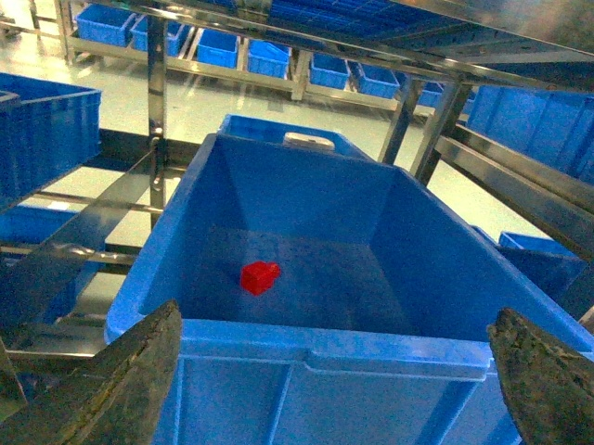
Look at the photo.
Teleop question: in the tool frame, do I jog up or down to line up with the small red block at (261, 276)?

down

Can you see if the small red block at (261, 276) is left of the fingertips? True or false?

true

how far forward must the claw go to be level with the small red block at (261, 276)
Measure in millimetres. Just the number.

342

